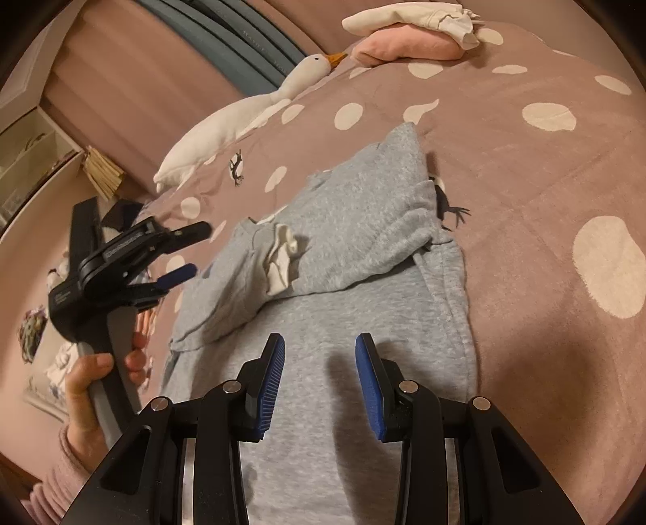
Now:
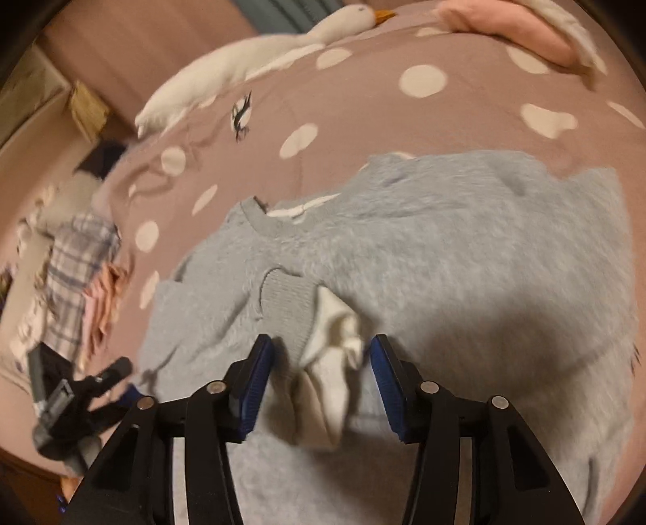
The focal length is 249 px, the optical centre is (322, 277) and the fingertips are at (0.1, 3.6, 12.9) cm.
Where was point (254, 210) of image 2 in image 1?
[249, 224]
